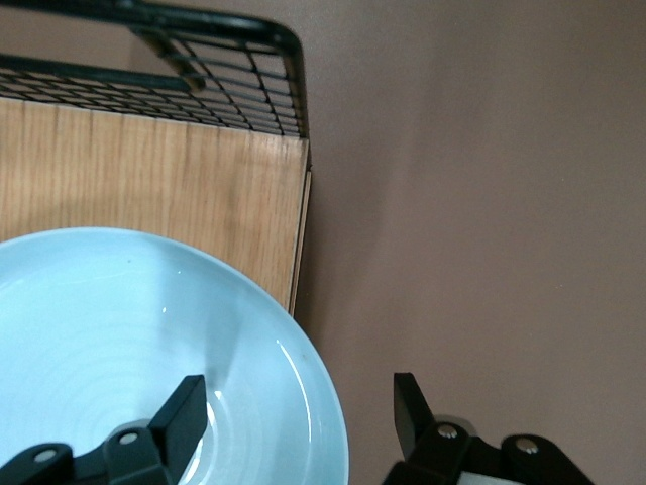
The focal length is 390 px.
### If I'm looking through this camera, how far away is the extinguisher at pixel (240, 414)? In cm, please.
Not in view.

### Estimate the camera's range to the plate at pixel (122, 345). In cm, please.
15.6

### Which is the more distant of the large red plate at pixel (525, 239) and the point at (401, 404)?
No large red plate in view.

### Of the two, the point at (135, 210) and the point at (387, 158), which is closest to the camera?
point at (135, 210)

